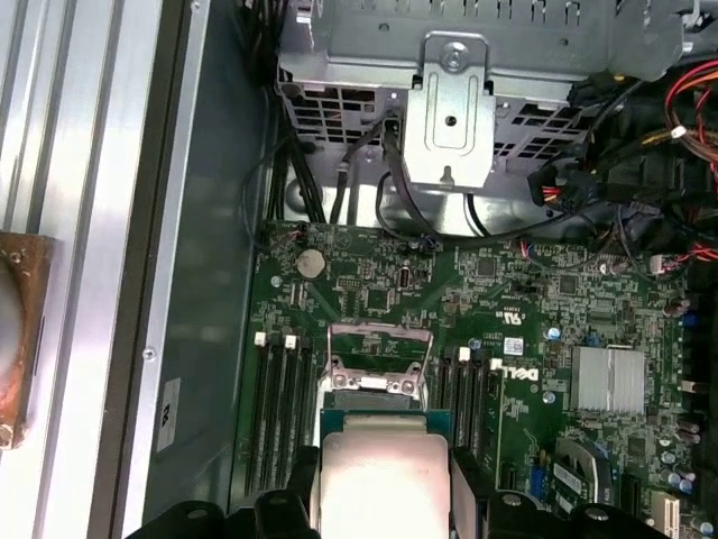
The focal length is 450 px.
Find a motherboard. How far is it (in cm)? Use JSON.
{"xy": [552, 362], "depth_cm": 30.4}
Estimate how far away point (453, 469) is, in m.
0.140
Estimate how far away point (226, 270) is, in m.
0.261
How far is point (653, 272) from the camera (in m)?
0.308
